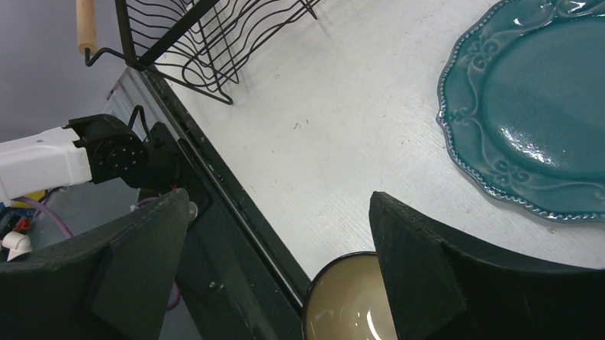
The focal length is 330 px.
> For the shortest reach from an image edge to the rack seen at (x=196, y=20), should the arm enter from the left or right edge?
Left.
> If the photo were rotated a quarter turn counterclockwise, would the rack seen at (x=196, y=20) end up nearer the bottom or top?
Bottom.
